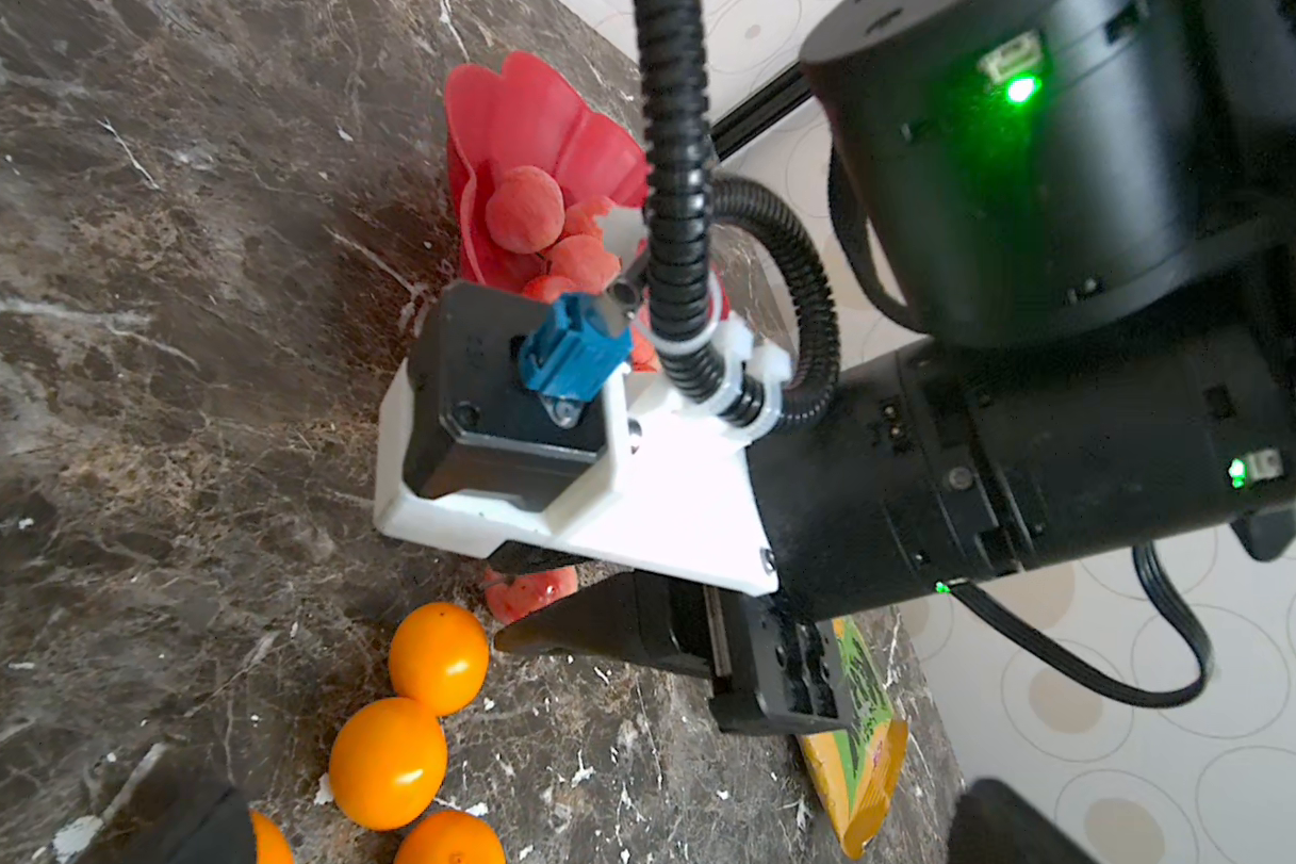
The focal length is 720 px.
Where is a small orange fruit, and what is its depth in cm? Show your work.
Location: (439, 657)
Edge pixels: (396, 630), (484, 681)
Size in pixels = √((484 - 396)² + (681 - 630)²) = 102 px
Actual size ≈ 3.2 cm
Distance = focal length × actual size / size in pixels = 720 × 3.2 / 102 = 22.6 cm
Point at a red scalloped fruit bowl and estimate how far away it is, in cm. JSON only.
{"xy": [524, 119], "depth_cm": 39.5}
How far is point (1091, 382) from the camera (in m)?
0.143
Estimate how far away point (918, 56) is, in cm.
11.4
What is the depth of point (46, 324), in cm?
19.9
